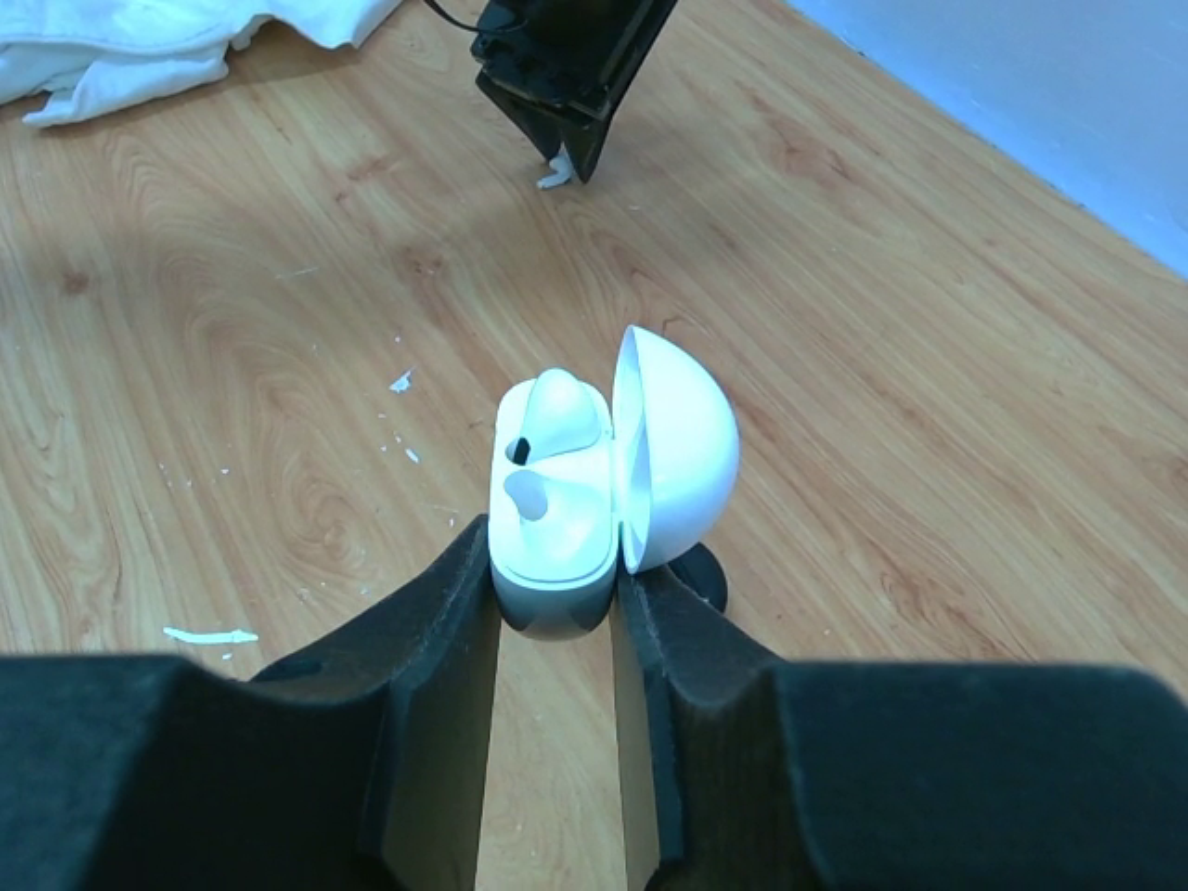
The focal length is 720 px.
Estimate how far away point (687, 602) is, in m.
0.099
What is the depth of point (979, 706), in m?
0.033
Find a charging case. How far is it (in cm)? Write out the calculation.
Location: (637, 496)
Endpoints: (490, 560), (709, 377)
Size in pixels = √((709 - 490)² + (560 - 377)²) = 285 px
Real size ≈ 4.5 cm
Distance from the camera = focal length × real size / size in pixels = 720 × 4.5 / 285 = 11.4 cm
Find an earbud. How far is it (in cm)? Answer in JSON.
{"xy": [563, 422], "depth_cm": 12.4}
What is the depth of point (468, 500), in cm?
31.4
